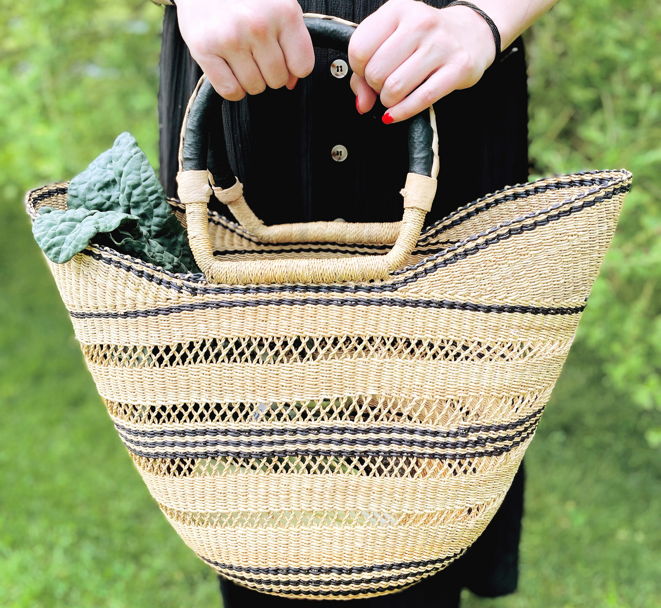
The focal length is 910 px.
Prompt: 30 centimeters wide hole, the woven straw basket bag pass or not
Response: No

Prompt: What's the distance from my viewpoint to the woven straw basket bag?
Response: 62.6 centimeters or so.

